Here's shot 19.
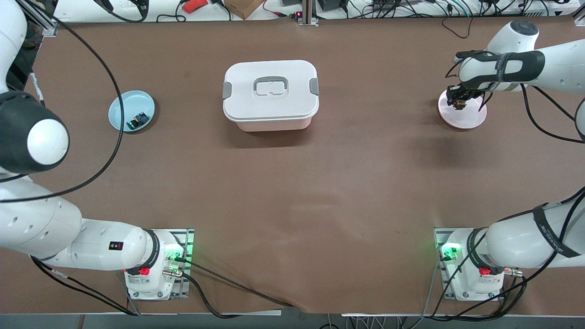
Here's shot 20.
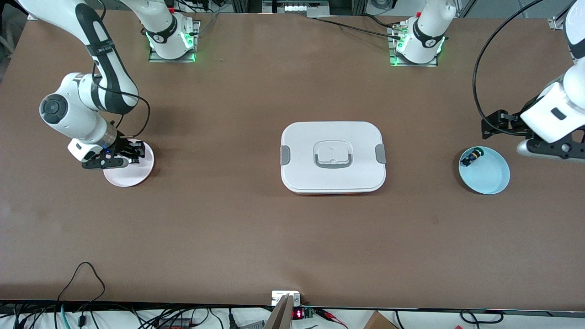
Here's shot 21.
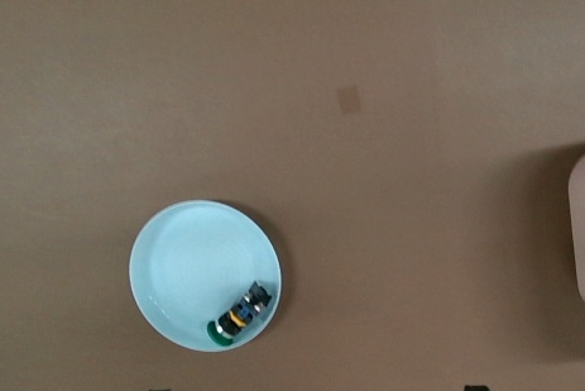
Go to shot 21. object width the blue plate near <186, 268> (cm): 18.5
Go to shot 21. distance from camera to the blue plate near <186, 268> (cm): 59.7
